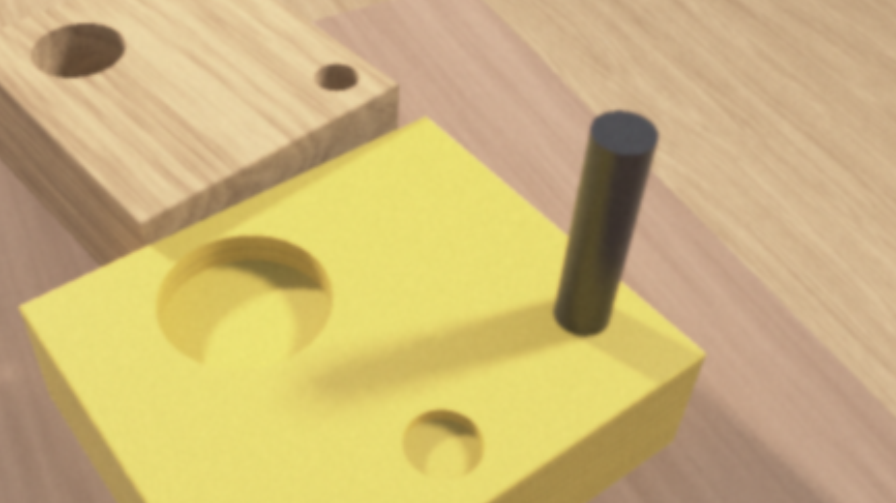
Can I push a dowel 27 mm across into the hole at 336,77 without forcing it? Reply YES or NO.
NO
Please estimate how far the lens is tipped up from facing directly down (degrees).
44 degrees
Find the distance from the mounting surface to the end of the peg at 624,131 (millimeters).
60 mm
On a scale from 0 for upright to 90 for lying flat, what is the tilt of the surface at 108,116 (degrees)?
90 degrees
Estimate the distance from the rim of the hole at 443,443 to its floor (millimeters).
4 mm
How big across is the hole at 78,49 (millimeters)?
29 mm
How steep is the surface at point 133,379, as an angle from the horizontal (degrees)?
0 degrees
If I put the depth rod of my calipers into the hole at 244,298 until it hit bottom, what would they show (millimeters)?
10 mm
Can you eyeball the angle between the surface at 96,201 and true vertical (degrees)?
0 degrees
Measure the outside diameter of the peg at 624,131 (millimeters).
15 mm
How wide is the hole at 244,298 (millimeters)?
45 mm
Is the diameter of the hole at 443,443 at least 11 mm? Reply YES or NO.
YES
